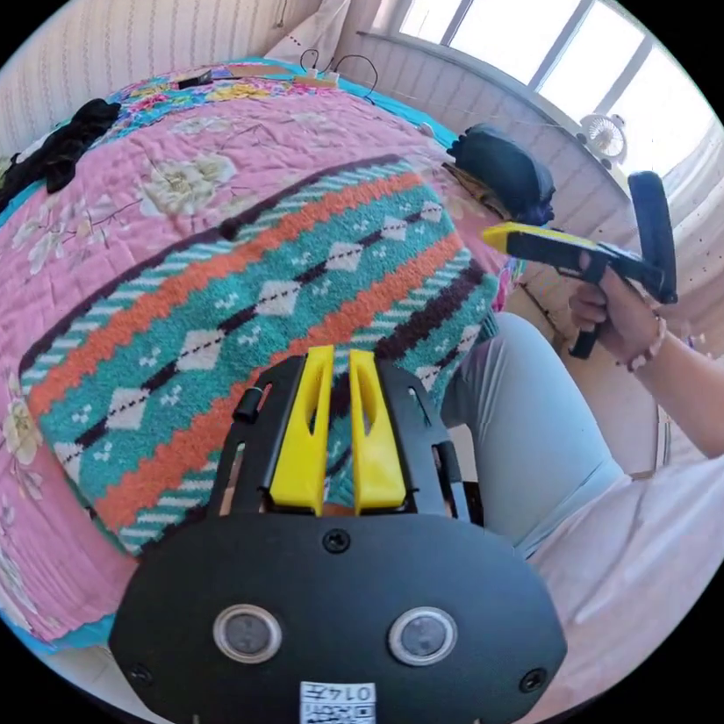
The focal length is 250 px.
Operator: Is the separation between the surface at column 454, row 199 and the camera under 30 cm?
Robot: Nope
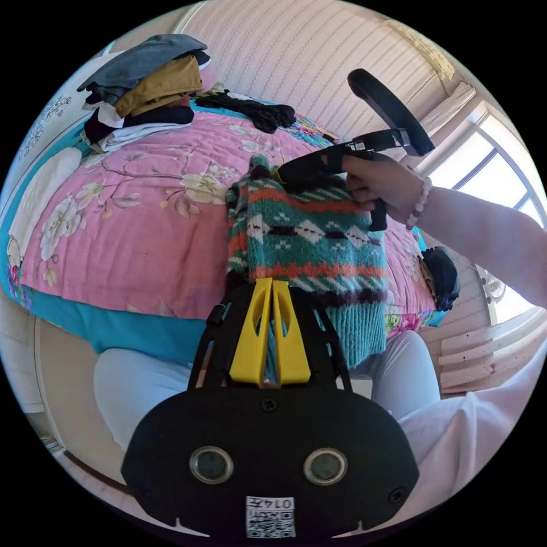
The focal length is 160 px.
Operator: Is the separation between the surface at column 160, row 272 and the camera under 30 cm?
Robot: Yep
